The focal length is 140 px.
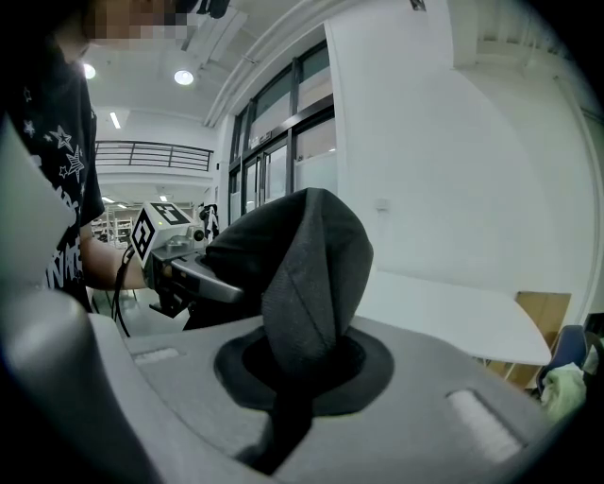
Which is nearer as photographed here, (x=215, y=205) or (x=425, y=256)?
(x=425, y=256)

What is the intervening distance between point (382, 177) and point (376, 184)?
0.248 feet

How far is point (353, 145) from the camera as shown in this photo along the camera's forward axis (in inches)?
41.56

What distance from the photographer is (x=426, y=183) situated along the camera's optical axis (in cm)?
74.5

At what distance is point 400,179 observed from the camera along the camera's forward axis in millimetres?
859

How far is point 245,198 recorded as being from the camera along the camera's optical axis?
3.02 meters

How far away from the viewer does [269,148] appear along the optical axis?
2.29 m

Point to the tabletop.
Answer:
(444,313)

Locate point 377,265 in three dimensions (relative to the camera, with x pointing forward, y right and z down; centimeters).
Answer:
(101.5, 57.8, 20.4)

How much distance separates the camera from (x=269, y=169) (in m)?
2.41

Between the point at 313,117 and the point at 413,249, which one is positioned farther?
the point at 313,117

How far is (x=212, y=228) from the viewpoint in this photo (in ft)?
10.67

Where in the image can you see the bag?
(250, 247)

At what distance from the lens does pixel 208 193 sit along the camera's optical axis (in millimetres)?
4539

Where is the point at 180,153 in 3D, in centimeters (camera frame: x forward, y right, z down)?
(328.0, -384.8, -268.2)

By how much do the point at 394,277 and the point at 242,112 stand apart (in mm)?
5252

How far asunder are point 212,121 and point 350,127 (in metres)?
5.18

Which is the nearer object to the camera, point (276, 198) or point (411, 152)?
point (411, 152)

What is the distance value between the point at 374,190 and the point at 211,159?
523.6 cm
